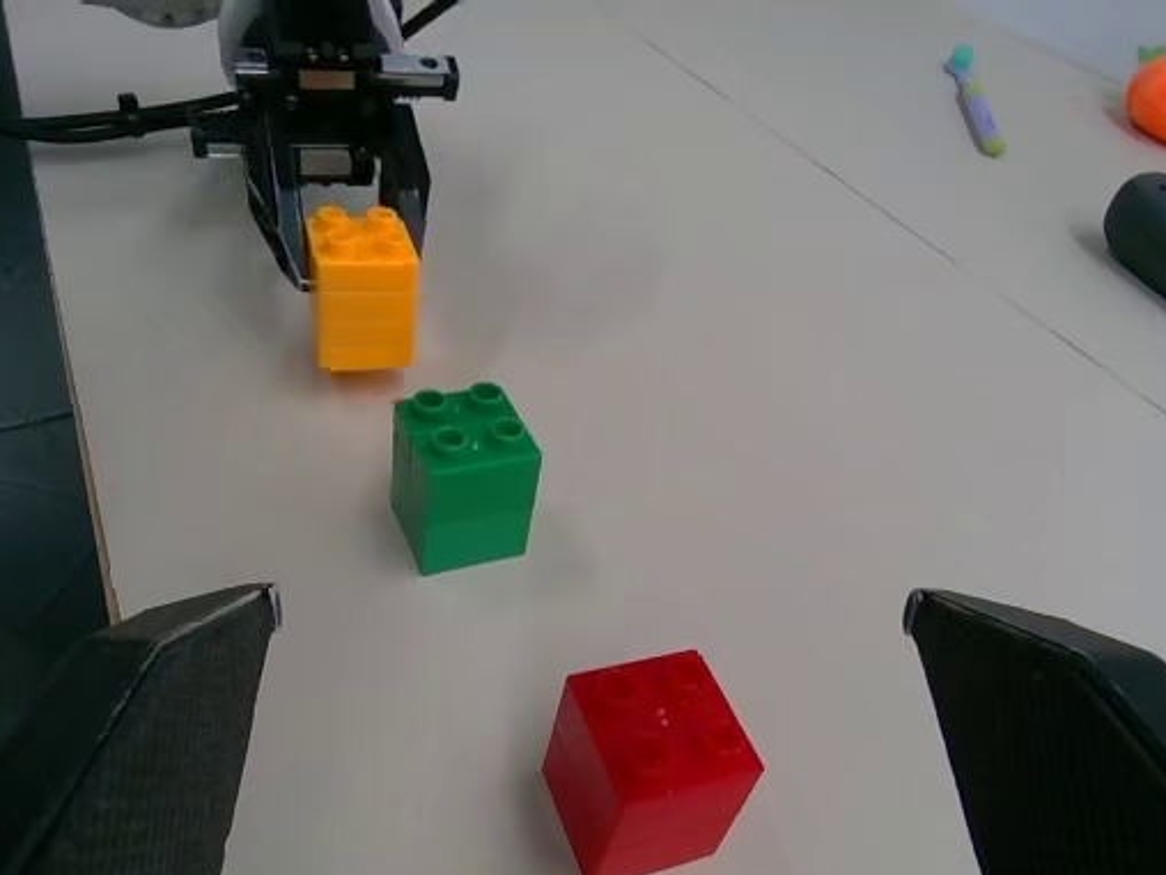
<question>In a mirror-image copy of this photo, is the red cube seen at (655,768) to the right or left of the green cube seen at (467,458)?</question>
<answer>left</answer>
<question>Of the two ends of the x-interval covering the red cube seen at (655,768) and the green cube seen at (467,458), which, left or right, is set by the green cube seen at (467,458)?</question>
<answer>left</answer>
<question>Turn the image a quarter turn anticlockwise: which of the green cube seen at (467,458) or the red cube seen at (655,768) is then nearer the right-hand edge?</question>
<answer>the red cube</answer>
